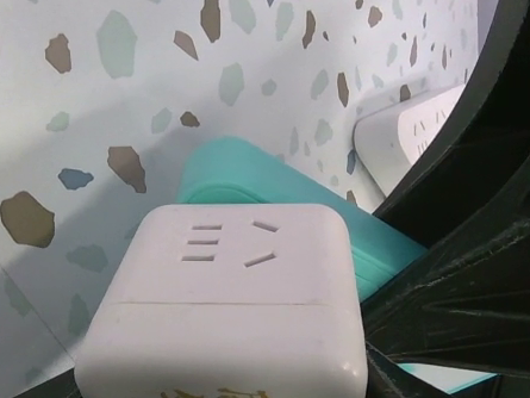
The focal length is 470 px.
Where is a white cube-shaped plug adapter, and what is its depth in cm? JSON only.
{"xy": [222, 358], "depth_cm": 8.5}
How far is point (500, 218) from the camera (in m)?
0.12
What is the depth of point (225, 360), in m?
0.09
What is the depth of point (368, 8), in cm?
28.8
